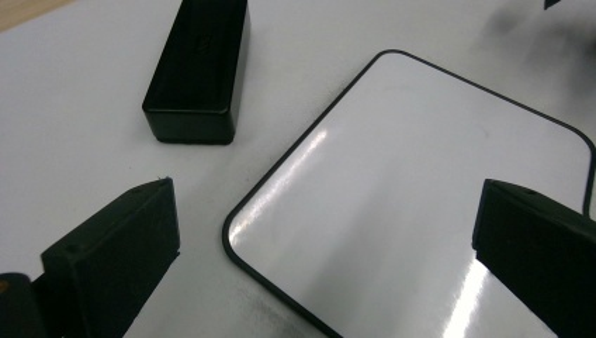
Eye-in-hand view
What distance separates the point at <207, 231> from the camera? Report lengths in centimeters. A rough figure will do.
=> 16
Guess how far the point at <440, 293> is from the lens. Report lengths in centimeters. A rough figure will do.
=> 15
Please report the distance between the lens and the point at <345, 304>. Report lengths in centimeters. A rough figure will do.
=> 14
The point at <550, 247> or the point at <256, 79>: which one is nearer the camera?
=> point at <550, 247>
What's the distance from my viewpoint to the point at <374, 124>? Report lengths in centimeters. A rough figure will do.
=> 20
Depth estimate for the point at <235, 148>, please. Report lengths in centimeters. A rough figure will do.
=> 19
